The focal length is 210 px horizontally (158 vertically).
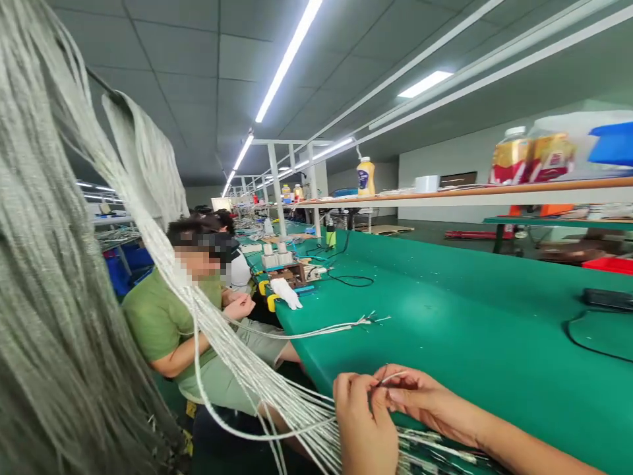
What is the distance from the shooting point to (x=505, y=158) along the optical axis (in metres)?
0.584

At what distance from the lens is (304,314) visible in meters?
0.680

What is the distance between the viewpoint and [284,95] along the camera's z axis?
94.18 inches

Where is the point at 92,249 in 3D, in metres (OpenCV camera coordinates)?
(-0.482, 0.035, 0.393)

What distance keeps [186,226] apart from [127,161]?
49.5 centimetres

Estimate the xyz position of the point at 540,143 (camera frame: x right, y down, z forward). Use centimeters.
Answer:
(50.7, -28.7, 54.7)

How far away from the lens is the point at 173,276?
358 mm

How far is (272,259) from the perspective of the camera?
0.761m

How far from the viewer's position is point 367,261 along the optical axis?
1.151 metres

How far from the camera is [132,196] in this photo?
360 mm

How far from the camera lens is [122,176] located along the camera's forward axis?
354 millimetres

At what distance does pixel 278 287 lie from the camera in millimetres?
735

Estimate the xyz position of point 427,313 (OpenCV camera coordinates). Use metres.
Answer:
(0.307, 0.282, 0.627)

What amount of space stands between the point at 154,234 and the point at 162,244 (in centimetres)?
3.1
